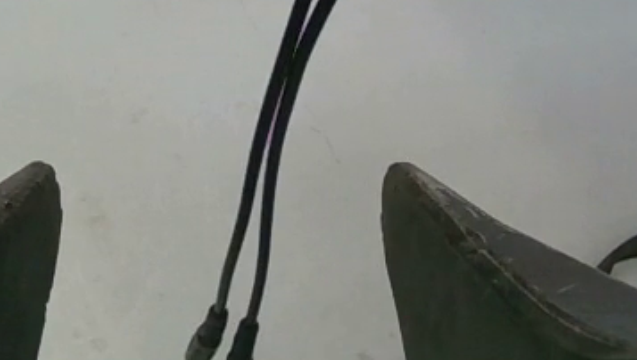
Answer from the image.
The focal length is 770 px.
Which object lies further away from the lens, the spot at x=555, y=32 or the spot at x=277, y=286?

The spot at x=555, y=32 is the farther one.

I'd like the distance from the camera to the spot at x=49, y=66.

403 millimeters or so.

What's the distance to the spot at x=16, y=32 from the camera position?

Somewhere near 408 millimeters.

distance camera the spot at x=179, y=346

346 millimeters.

